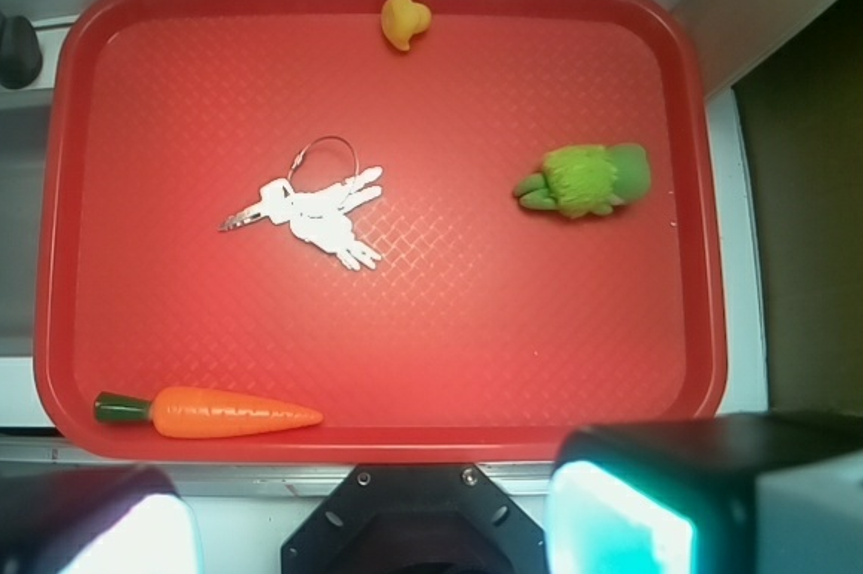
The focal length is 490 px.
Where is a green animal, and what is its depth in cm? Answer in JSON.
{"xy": [585, 179], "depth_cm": 27.6}
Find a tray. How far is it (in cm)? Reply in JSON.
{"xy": [520, 378], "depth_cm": 29.7}
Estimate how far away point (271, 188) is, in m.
0.304
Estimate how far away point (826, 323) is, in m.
0.266
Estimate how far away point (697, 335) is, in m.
0.296
